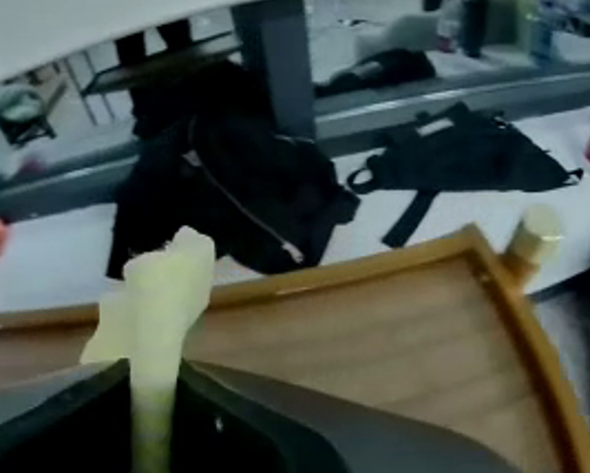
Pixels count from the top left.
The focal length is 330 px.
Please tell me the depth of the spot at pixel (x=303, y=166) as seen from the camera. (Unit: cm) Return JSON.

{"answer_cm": 60.4}

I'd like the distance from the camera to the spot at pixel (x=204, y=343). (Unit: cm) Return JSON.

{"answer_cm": 18.6}

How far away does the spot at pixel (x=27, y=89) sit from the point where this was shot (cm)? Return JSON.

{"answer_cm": 98.9}

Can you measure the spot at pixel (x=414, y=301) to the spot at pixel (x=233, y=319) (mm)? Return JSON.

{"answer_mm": 103}

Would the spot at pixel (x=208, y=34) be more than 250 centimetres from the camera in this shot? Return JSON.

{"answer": false}

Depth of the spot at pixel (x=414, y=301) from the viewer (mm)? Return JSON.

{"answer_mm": 203}

